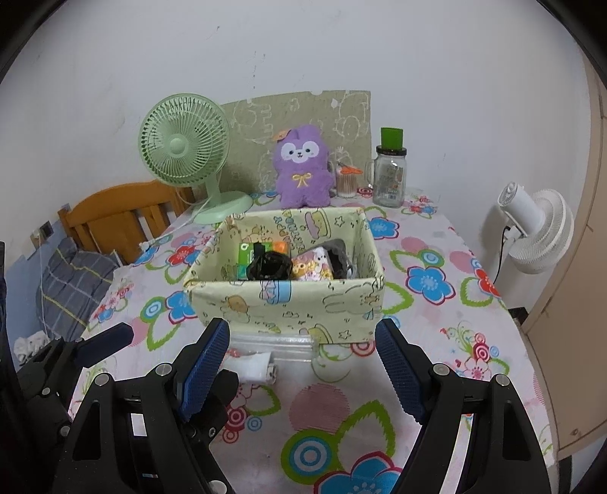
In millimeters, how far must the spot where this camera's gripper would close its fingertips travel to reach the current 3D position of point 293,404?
127

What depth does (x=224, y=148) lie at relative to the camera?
1.407 ft

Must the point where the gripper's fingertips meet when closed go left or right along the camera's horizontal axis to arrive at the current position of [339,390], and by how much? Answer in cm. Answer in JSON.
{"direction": "right", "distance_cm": 3.7}

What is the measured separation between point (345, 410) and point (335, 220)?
23.6 cm

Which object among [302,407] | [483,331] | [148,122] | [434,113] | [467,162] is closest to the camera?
[302,407]

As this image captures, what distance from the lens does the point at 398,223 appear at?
0.454 m

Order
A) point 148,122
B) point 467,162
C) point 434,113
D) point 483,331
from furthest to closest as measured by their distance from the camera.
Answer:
point 467,162 > point 434,113 > point 148,122 > point 483,331

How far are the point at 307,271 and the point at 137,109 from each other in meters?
0.785

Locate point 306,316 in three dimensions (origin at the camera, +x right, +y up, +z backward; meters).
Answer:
(0.004, -0.053, -0.217)

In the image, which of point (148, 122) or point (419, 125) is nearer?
point (148, 122)

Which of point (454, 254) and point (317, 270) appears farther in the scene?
point (454, 254)

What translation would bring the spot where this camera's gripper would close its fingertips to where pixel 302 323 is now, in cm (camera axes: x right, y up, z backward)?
(-0.1, -2.6, -9.5)

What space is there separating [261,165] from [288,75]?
272 millimetres

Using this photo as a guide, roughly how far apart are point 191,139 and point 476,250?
3.132 feet

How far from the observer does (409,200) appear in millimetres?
544

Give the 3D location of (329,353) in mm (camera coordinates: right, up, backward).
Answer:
(31, -103, -246)

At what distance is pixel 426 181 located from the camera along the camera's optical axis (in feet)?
1.946

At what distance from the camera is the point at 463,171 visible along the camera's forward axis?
21.61 inches

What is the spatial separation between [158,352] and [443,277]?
0.429m

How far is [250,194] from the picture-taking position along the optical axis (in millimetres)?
681

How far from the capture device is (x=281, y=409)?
19.5 centimetres

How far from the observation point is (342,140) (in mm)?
560

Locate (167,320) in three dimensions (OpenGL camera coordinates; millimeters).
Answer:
(-201, -89, -301)

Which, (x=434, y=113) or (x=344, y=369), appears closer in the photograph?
(x=344, y=369)

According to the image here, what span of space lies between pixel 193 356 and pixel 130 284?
0.419m

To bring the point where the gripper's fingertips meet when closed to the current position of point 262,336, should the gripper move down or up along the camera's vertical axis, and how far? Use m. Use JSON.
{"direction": "down", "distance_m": 0.042}

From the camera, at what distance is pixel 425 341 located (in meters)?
0.237
